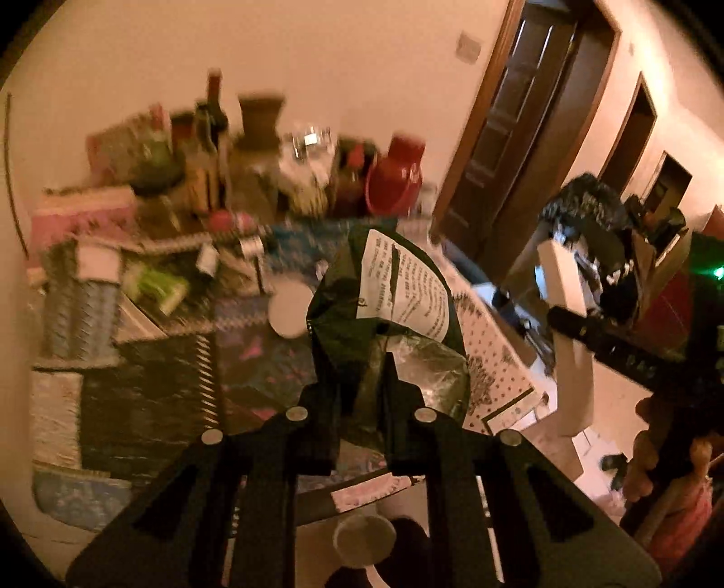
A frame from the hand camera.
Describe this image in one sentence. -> A gripper holds a dark green bag with a white printed label over a table covered in patterned cloths, with bottles and other items along the wall and a dark wooden door to the right.
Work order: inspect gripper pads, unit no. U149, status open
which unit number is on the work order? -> The work order lists unit number U149.
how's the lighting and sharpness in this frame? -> Dim, warm light; somewhat blurry and grainy.
The cluttered table located at (253, 362) vs the spot at (437, 291): how much deeper into the scene is the first? Use a full sentence. -> The difference in camera distance, the cluttered table located at (253, 362) minus the spot at (437, 291), is 6.7 inches.
The spot at (190, 92) is further than the spot at (158, 395) by how much? Use a full sentence. -> The spot at (190, 92) is farther from the camera than the spot at (158, 395) by 6.8 inches.
